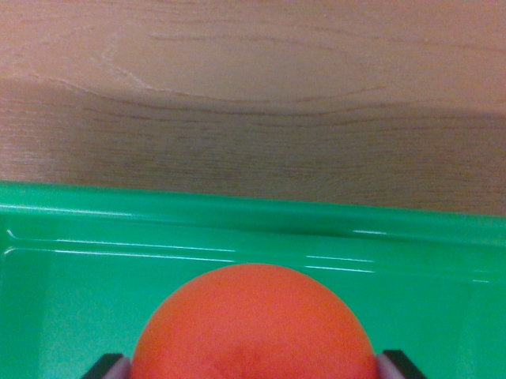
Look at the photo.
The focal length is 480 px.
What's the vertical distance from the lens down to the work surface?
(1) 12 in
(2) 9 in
1
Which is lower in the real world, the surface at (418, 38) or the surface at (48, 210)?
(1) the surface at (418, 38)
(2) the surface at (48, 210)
1
